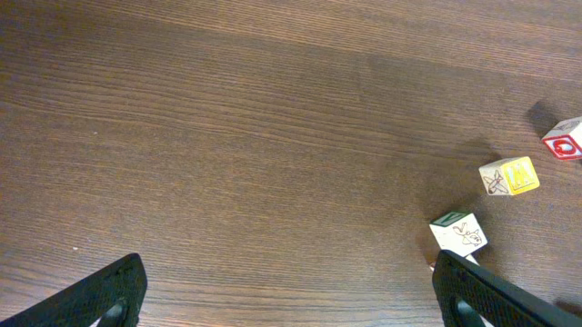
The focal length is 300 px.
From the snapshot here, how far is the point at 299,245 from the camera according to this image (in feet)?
0.931

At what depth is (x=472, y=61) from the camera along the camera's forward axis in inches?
12.39

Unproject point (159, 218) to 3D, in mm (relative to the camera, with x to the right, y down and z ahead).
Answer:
(-126, 51, 278)

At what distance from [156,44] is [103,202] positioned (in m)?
0.162

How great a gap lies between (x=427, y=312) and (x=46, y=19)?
1.553 feet

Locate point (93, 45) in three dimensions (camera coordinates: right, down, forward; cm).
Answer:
(-19.8, -11.8, 29.0)

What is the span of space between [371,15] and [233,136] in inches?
7.67

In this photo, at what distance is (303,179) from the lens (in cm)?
29.0

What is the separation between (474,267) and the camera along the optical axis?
0.265 feet

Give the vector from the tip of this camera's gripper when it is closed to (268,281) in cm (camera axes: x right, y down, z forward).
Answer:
(-2.2, 7.7, 18.3)

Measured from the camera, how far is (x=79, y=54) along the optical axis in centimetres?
28.9

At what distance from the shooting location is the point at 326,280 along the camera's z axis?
0.925ft

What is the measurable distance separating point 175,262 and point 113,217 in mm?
72

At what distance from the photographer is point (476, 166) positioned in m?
0.303

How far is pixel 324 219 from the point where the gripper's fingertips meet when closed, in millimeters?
196

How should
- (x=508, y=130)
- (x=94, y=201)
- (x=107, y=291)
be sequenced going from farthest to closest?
(x=508, y=130) → (x=94, y=201) → (x=107, y=291)

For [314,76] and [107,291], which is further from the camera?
[314,76]

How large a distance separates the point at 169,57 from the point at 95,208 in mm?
162

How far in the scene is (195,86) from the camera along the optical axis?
293mm

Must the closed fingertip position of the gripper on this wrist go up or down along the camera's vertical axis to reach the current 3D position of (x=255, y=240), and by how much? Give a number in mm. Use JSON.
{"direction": "down", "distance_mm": 39}

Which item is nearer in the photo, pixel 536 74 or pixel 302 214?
pixel 302 214

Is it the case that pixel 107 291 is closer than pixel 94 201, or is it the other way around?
pixel 107 291

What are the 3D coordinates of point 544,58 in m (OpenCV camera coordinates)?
(0.276, -0.116, 0.320)

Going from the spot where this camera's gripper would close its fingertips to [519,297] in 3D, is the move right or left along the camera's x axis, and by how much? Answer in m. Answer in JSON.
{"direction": "right", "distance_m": 0.052}

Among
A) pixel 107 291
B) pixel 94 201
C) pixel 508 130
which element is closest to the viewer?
pixel 107 291

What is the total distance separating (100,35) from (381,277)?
0.367 m

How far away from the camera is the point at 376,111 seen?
0.302 meters
